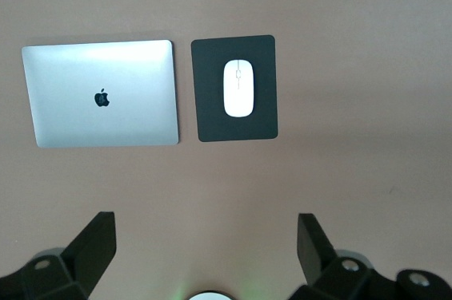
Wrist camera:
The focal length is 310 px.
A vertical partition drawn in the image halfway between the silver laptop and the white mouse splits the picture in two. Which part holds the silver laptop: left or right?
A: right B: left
B
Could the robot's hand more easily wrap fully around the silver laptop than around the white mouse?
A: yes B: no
B
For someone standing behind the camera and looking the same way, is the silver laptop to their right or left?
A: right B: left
B
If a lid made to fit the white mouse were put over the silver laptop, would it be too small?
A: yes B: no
A
